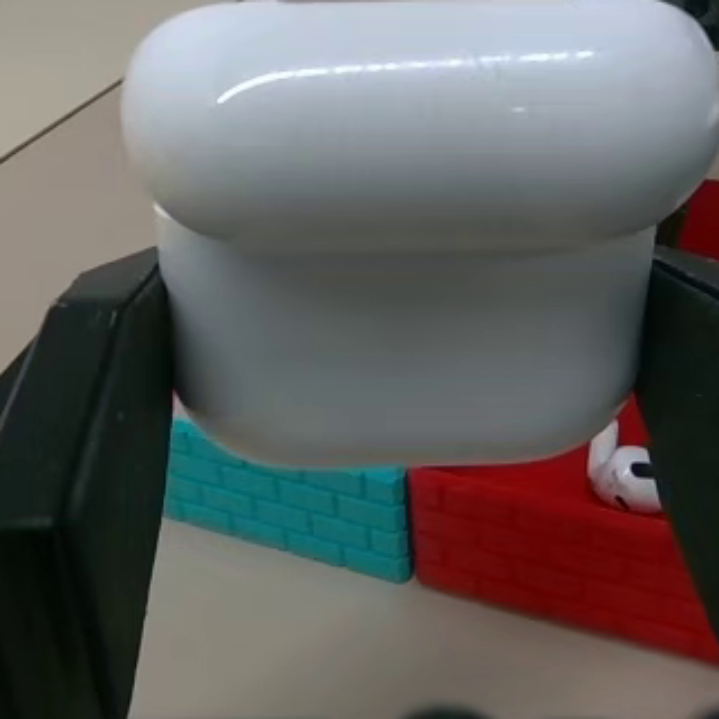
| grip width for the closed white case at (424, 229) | 5 centimeters |
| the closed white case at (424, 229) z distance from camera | 8 centimeters |
